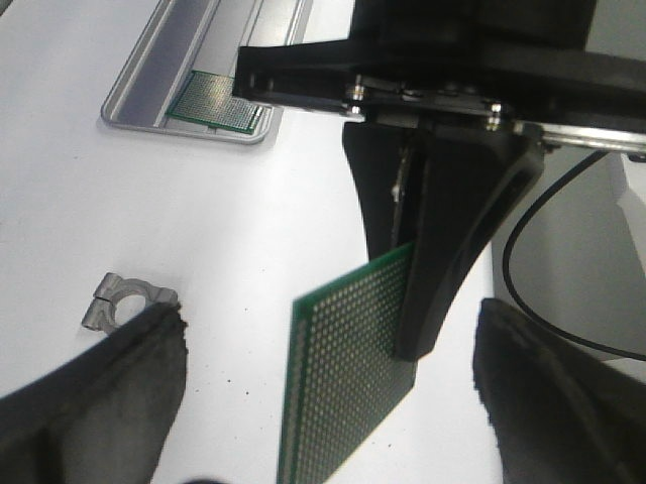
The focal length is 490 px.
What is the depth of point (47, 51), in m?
0.479
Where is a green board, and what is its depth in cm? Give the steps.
Pixel: (205, 101)
Endpoints: (181, 92), (261, 111)
Apparent span = sqrt((261 - 181)^2 + (111 - 92)^2) = 82 px
Physical span ≈ 7.6 cm
Distance = focal length * physical span / apparent span = 490 * 7.6 / 82 = 45.4 cm
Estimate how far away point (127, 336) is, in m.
0.094
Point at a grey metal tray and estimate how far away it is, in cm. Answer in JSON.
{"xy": [189, 34], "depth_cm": 48.9}
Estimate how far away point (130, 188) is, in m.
0.392
